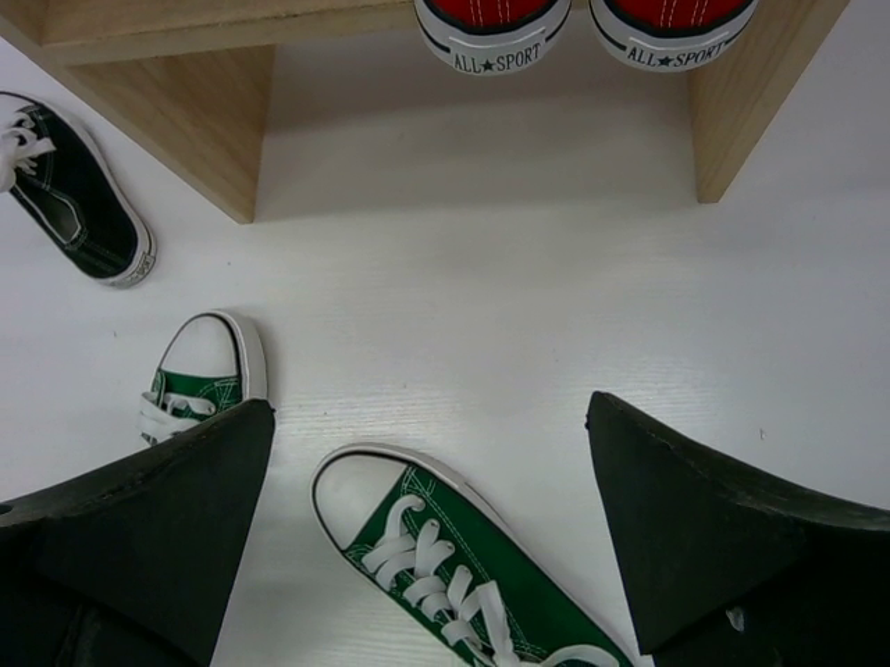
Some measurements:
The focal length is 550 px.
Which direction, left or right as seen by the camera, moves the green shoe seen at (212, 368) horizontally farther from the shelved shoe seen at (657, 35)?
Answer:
left
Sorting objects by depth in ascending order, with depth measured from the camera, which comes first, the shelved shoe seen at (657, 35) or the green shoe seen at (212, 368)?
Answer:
the shelved shoe
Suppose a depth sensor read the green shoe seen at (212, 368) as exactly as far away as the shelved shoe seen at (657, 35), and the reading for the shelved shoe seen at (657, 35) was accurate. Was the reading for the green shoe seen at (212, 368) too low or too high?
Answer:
too low
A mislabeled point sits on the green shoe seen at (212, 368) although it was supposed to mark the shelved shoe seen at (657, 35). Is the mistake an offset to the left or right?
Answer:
left
